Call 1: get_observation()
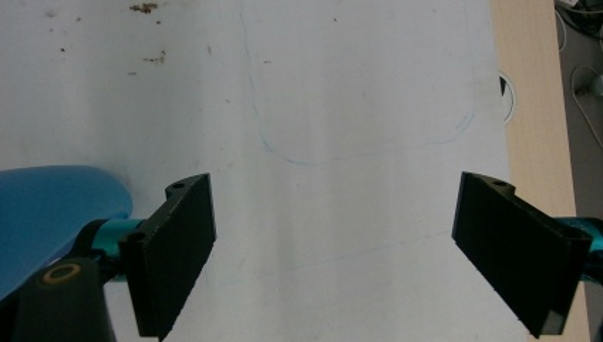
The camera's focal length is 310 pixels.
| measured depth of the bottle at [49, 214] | 12.3 cm. |
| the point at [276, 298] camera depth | 21.9 cm. |
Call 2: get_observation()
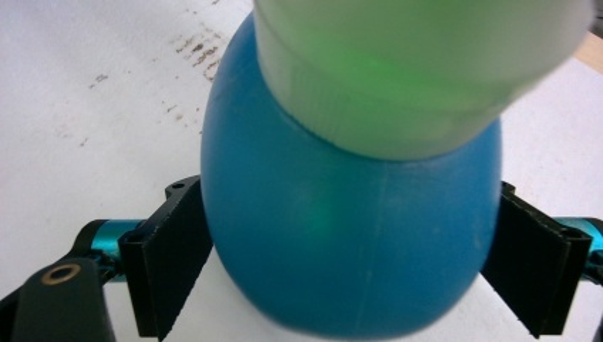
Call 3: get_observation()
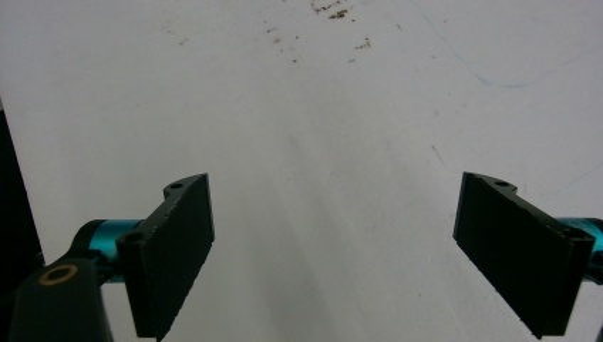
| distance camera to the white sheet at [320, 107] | 21.1 cm. |
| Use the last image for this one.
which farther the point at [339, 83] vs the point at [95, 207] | The point at [339, 83]. |
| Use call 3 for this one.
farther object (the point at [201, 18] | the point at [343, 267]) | The point at [201, 18]. |
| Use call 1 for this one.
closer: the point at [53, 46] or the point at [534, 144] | The point at [53, 46]. |
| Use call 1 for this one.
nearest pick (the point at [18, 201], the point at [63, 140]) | The point at [18, 201]. |
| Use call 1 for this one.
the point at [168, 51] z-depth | 20.2 cm. |
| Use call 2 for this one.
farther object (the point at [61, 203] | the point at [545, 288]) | The point at [61, 203]. |
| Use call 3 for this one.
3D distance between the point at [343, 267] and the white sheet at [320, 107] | 10.4 cm. |
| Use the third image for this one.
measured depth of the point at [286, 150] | 19.9 cm. |
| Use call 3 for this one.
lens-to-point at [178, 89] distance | 21.0 cm. |
